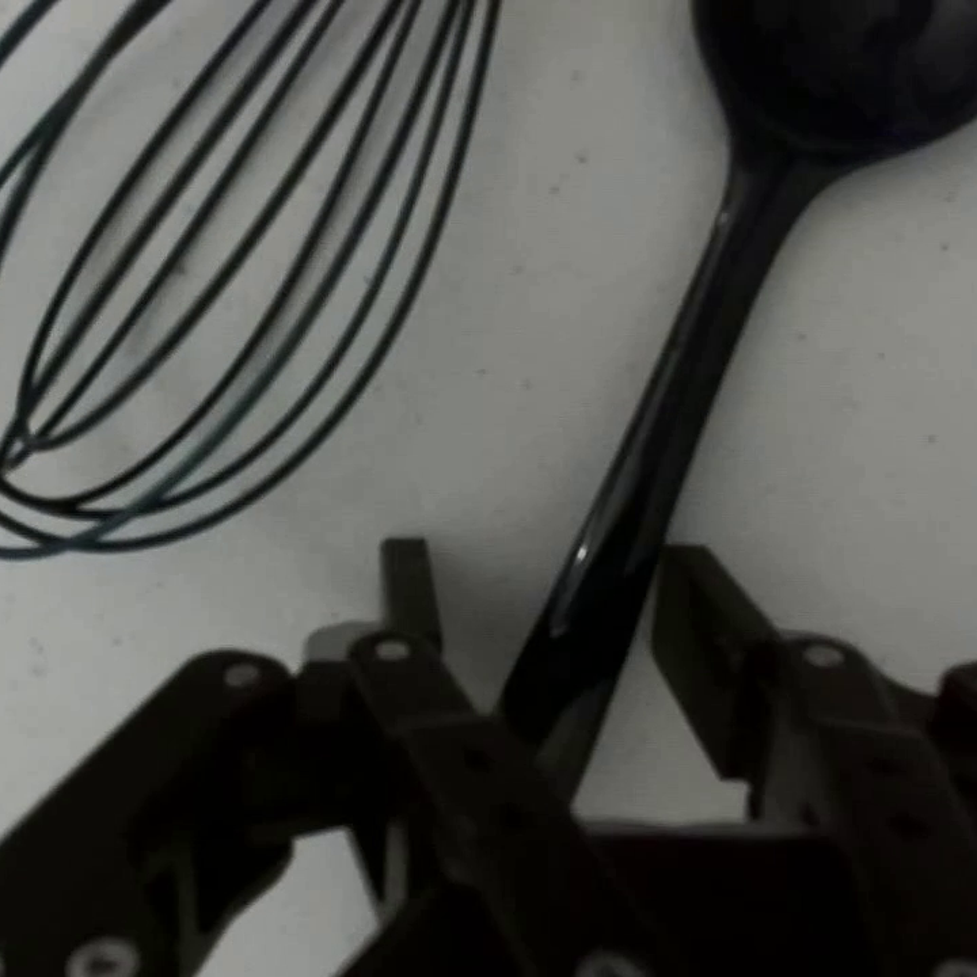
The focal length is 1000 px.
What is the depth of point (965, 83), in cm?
14.5
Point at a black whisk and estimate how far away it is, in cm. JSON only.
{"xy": [407, 72], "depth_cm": 16.0}
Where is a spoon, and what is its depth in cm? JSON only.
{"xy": [847, 76], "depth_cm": 14.9}
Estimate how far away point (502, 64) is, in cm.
16.0
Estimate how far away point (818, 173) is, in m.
0.156
